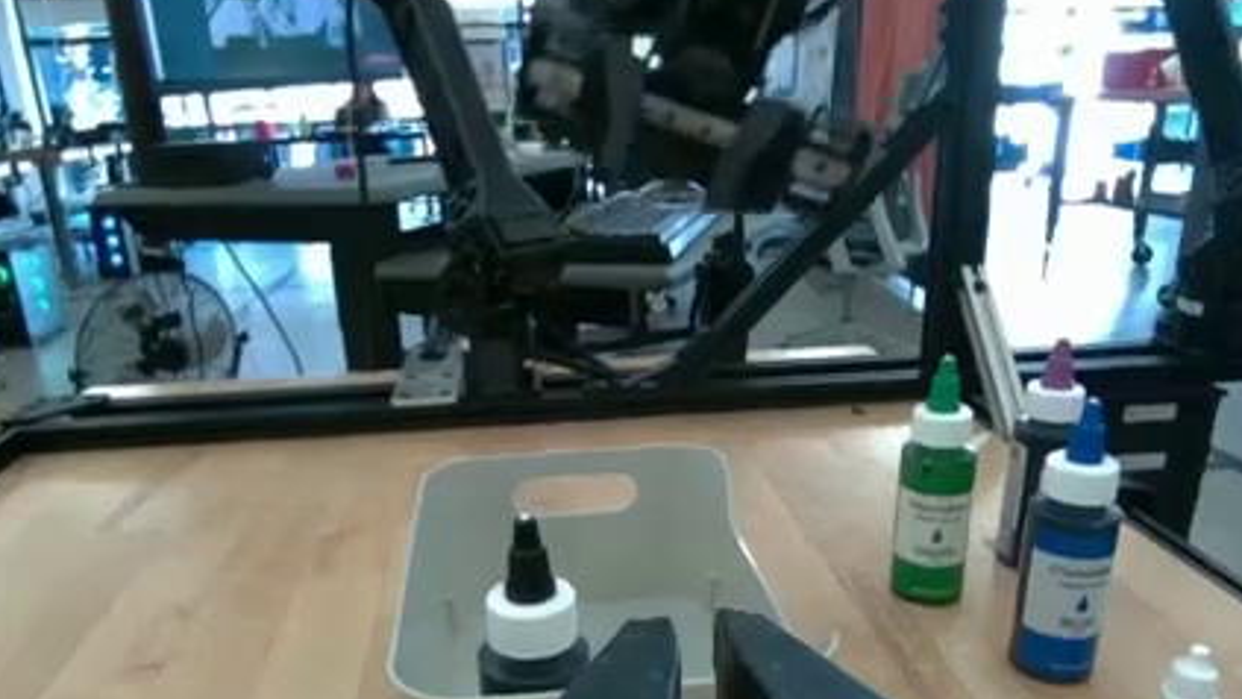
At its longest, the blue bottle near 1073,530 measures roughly 12 cm.
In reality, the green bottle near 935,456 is 3 cm wide.
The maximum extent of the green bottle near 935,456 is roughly 12 cm.
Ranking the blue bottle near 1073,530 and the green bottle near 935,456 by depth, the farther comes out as the green bottle.
